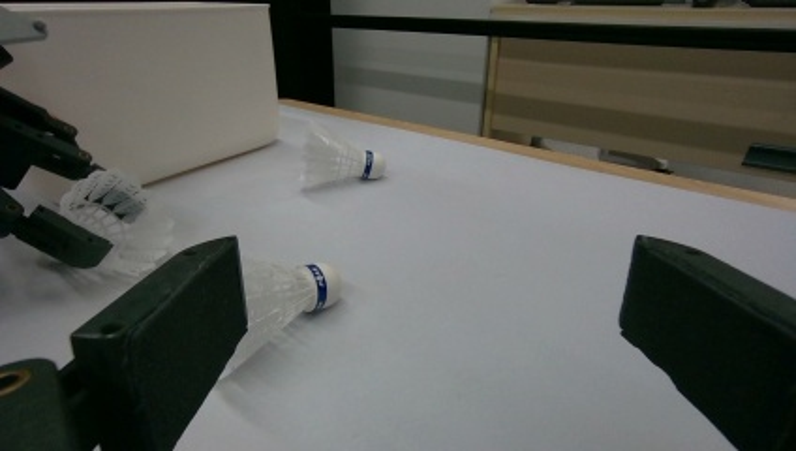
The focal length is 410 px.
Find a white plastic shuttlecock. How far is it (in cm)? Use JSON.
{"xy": [335, 162], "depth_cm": 36.9}
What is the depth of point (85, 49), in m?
0.305
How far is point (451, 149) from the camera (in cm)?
47.0
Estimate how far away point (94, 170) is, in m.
0.268
